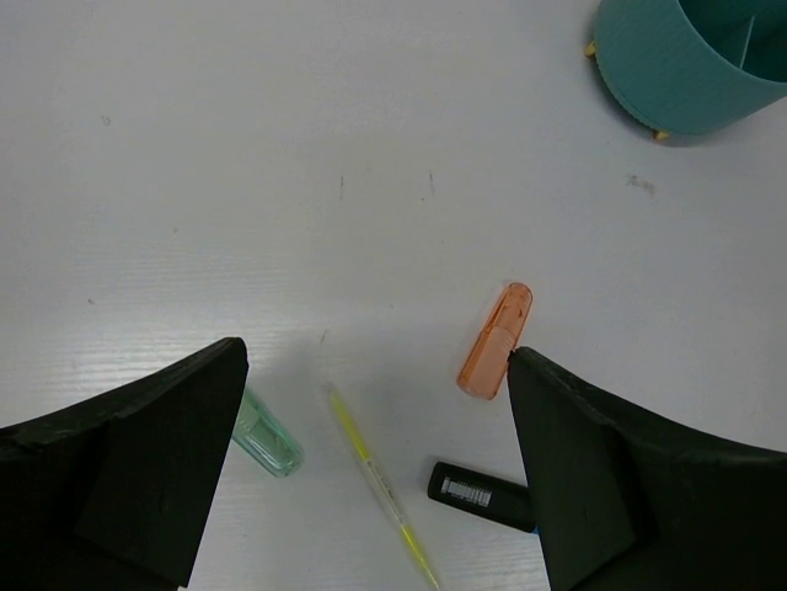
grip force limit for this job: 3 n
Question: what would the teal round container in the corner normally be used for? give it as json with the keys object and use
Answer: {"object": "teal round container", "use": "holding small items such as pens"}

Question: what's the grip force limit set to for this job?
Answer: the grip force limit is 3 n.

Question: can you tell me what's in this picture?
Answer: two black gripper fingers reach over a whitish table with a teal container in the top right corner and a few small items lying around, including an orange see-through piece, a green see-through piece, a thin yellow stick and a black item with a barcode label.

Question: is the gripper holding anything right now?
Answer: no, there's nothing held between its two black fingers.

Question: Could you work out how far sideways the hand needs to shift to line up with the spot near (494, 341)? A rough figure will do.
Answer: Probably 3 inches to the right.

